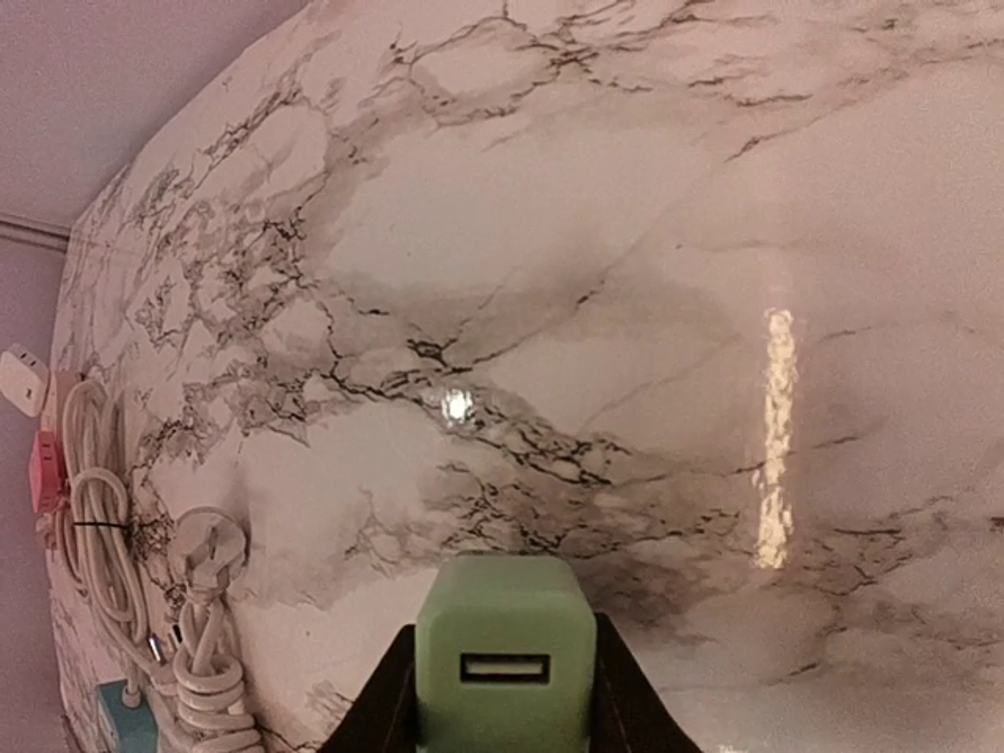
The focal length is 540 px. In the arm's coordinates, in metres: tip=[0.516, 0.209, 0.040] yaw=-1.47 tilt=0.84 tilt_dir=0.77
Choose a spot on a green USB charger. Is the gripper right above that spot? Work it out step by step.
Green USB charger: pixel (502, 661)
Spot straight below the gripper: (568, 610)
Offset right in the image ≈ 0.014 m (measured parallel to the ground, though from here the point appears left of the landing spot)
Offset up in the image ≈ 0.006 m (measured parallel to the ground, though from here the point appears below the landing spot)
Image right, in the arm's axes = (cos(yaw), sin(yaw)) = (cos(-1.47), sin(-1.47)) = (0.101, -0.995)
Image up, in the arm's axes = (-sin(yaw), cos(yaw)) = (0.995, 0.101)
Move = offset right × image right + offset up × image up = 0.014 × (0.101, -0.995) + 0.006 × (0.995, 0.101) = (0.007, -0.013) m
New position = tip + move = (0.516, 0.209) + (0.007, -0.013) = (0.523, 0.196) m
Length of the move = √(0.007² + (-0.013)²) = 0.015 m
Lined up (within 0.02 m)? 0.015 < 0.02, so yes
